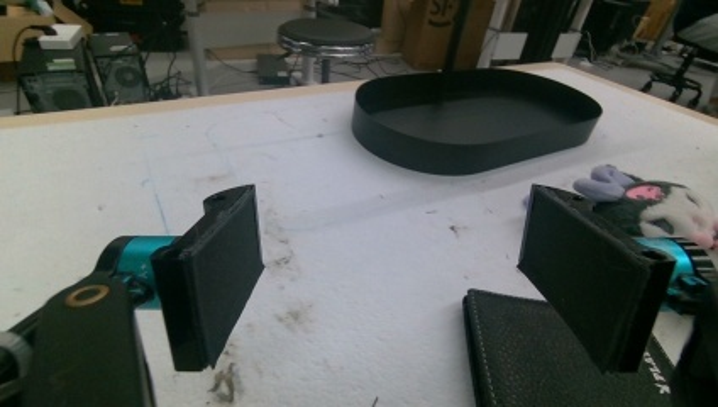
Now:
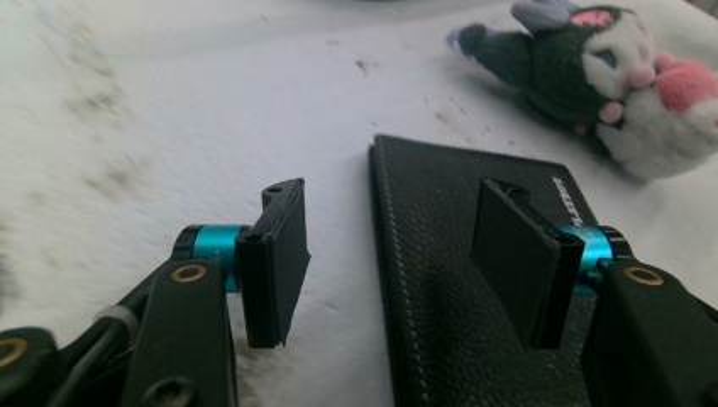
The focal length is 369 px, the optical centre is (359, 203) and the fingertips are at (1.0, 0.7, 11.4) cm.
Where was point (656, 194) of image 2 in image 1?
out of view
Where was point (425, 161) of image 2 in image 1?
[509, 311]
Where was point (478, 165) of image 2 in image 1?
[554, 315]
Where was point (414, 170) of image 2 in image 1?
[499, 318]
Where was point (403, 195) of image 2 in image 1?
[492, 339]
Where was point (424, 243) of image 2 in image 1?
[510, 379]
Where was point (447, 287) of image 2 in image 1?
out of view
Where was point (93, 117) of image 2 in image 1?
[279, 273]
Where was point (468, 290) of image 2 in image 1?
out of view
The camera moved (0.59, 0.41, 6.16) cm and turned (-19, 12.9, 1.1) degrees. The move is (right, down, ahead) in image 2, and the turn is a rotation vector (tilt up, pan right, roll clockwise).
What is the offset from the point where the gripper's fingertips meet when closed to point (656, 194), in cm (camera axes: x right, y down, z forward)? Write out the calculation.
In image 1: out of view, so can't triangulate
Depth by eye ≈ 19.8 cm
Right of the camera ≈ 16.1 cm
Down from the camera ≈ -0.5 cm
From the fingertips = (right, down, depth) − fingertips = (16.1, -0.5, 19.8) − (1.0, 0.7, 11.4) = (15.1, -1.2, 8.4) cm
Would closing now pinch that exact spot? no
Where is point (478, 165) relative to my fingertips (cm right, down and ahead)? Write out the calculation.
In image 1: (554, 315)
Lens distortion: small, but the point shifts too little to triangulate reliably
Depth by eye ≈ 16.1 cm
Right of the camera = (x − centre x) × depth / focal length = (478 − 359) × 16.1 / 369 = 5.2 cm
Down from the camera = (y − centre y) × depth / focal length = (165 − 203) × 16.1 / 369 = -1.7 cm
From the fingertips = (right, down, depth) − fingertips = (5.2, -1.7, 16.1) − (1.0, 0.7, 11.4) = (4.2, -2.4, 4.7) cm
Would closing now pinch that exact spot? no
